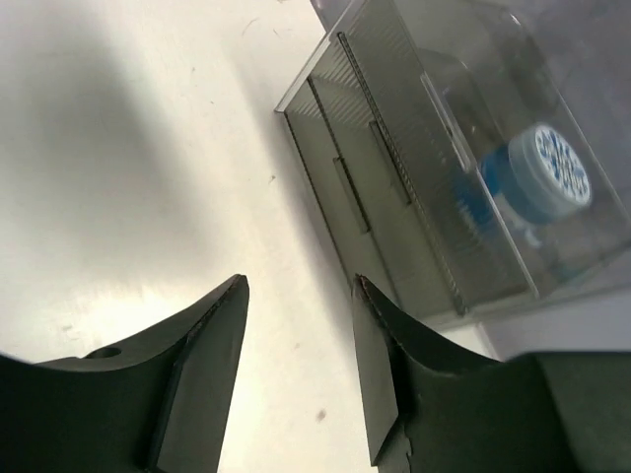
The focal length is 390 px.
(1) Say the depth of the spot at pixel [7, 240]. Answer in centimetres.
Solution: 23.5
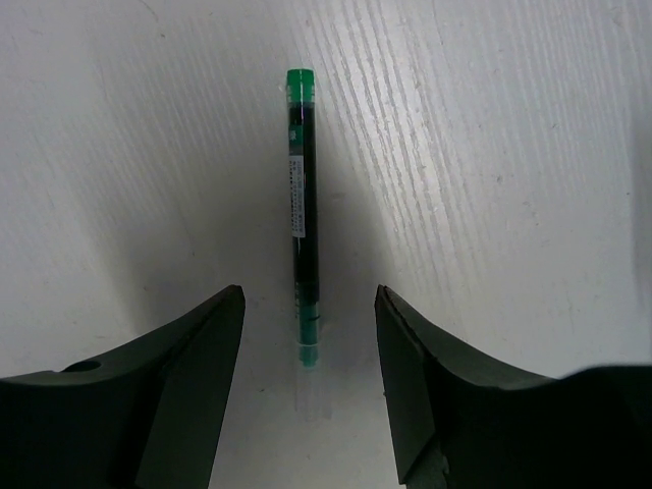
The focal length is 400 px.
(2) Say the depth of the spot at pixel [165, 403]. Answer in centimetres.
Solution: 7.7
